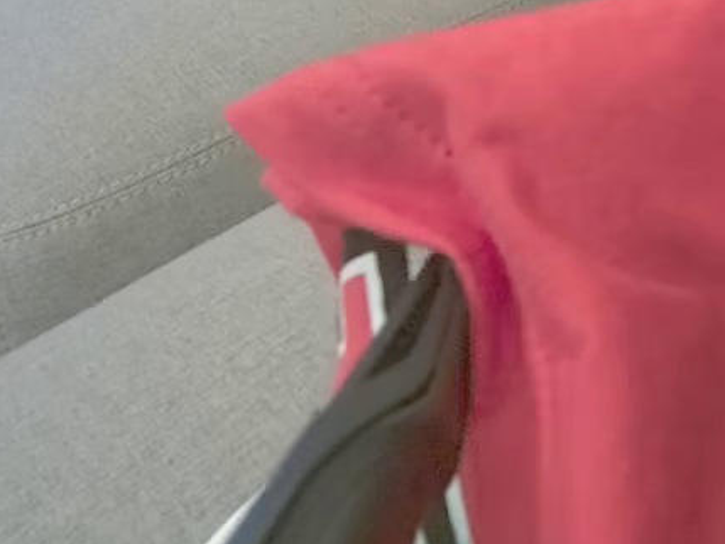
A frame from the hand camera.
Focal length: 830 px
Ranking the spot at pixel (288,146) and the spot at pixel (31,249) by depth, the farther comes out as the spot at pixel (31,249).
The camera sees the spot at pixel (208,112) at a depth of 476 mm.
The distance of the spot at pixel (132,68) from the spot at pixel (414,17) is about 154 mm.
The range from the camera to the spot at pixel (71,81) is 513 mm.
The 3D distance between the spot at pixel (31,249) and the spot at pixel (208,112) comes to 104 mm.
